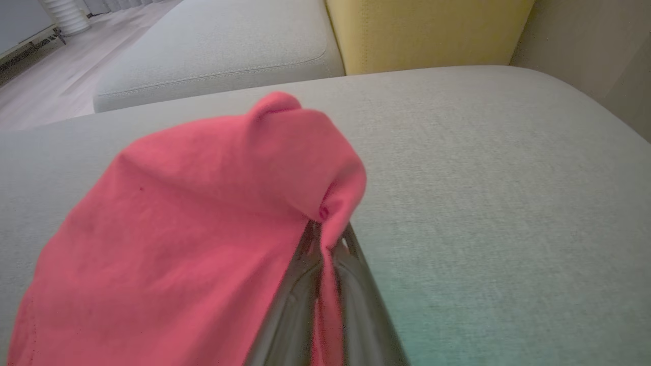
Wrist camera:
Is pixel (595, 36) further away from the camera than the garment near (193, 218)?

Yes.

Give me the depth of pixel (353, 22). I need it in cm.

43.7 centimetres.

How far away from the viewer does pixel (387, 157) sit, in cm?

22.6 centimetres.

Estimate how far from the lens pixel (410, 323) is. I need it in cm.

14.5 centimetres.

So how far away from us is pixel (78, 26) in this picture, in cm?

235.0 centimetres.

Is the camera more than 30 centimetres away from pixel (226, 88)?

Yes.

